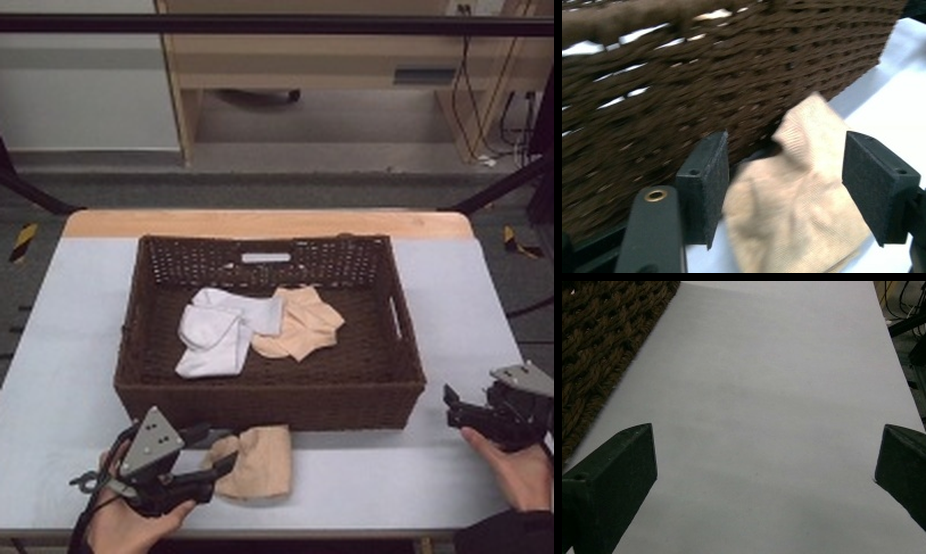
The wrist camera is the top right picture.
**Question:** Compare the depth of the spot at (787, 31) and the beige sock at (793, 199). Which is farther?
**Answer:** The beige sock at (793, 199)

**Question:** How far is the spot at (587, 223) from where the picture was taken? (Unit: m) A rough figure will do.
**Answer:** 0.11 m

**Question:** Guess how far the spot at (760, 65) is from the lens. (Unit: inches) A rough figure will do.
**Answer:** 5 in

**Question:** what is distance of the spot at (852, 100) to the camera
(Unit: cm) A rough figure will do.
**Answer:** 24 cm

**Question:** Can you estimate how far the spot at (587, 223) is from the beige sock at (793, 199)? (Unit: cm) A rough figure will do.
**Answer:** 11 cm

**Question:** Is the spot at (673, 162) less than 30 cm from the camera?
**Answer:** Yes

